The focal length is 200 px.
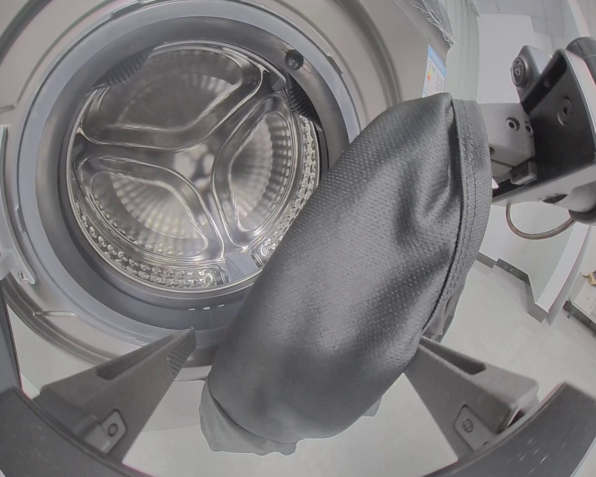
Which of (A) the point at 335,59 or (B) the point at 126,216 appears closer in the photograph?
(A) the point at 335,59

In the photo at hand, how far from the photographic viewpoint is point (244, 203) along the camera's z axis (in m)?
0.48

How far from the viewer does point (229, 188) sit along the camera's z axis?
16.95 inches

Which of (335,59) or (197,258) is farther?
(197,258)

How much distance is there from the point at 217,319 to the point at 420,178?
255mm

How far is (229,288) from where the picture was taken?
0.28 meters

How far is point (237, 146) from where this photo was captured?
0.40m

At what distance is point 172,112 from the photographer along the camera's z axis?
30.3 cm

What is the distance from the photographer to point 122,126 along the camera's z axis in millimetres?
264

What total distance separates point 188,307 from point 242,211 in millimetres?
294

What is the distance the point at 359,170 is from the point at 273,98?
1.391ft

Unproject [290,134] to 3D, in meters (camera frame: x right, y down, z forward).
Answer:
(-0.016, -0.257, 0.458)

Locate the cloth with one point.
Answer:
[355,267]

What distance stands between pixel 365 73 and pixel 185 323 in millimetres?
342

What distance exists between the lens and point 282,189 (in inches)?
20.28

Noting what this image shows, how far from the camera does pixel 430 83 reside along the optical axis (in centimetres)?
19.9

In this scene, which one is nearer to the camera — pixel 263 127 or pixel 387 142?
pixel 387 142

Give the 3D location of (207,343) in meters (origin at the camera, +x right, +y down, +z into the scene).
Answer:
(-0.105, 0.125, 0.206)
